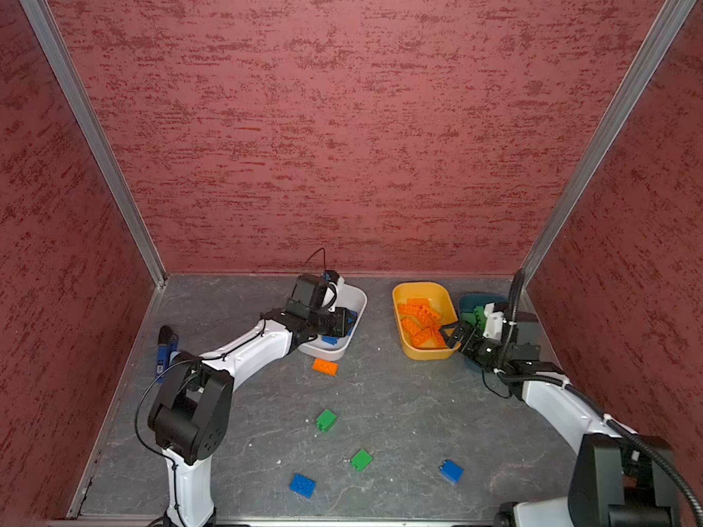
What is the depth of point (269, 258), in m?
1.221
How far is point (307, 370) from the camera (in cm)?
102.2
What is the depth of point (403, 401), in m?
0.963
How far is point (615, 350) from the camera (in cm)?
88.6
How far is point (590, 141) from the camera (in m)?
0.929
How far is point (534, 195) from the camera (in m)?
1.046
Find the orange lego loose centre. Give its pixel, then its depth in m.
(423, 313), 1.120 m
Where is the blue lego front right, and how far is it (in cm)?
(451, 470), 85.6 cm
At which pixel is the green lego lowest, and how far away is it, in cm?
(362, 459), 85.9 cm
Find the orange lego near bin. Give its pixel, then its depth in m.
(424, 303), 1.152 m
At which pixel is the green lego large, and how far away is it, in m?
(326, 419), 0.904 m
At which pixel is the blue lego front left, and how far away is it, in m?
(303, 485), 0.813 m
